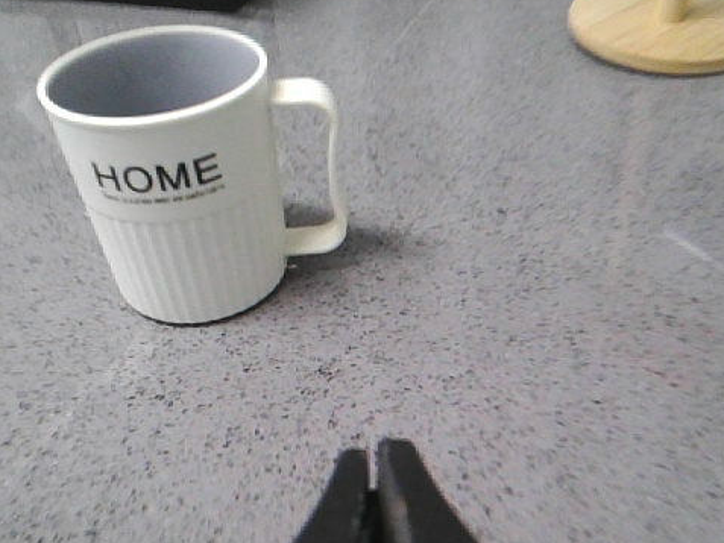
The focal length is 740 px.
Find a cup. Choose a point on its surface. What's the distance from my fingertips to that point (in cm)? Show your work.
Where the fingertips would meet: pixel (385, 503), depth ≈ 11.7 cm
Cup: pixel (181, 173), depth ≈ 25.3 cm
Forward = object depth - fingertip depth = 25.3 - 11.7 = 13.6 cm
Right of the fingertips ≈ -6.9 cm
Down from the fingertips ≈ -7.5 cm
Total distance = sqrt(forward^2 + right^2 + down^2) = sqrt(13.6^2 + (-6.9)^2 + (-7.5)^2) = 17.0 cm
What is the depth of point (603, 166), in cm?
38.2
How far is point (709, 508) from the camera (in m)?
0.231
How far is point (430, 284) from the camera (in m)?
0.318
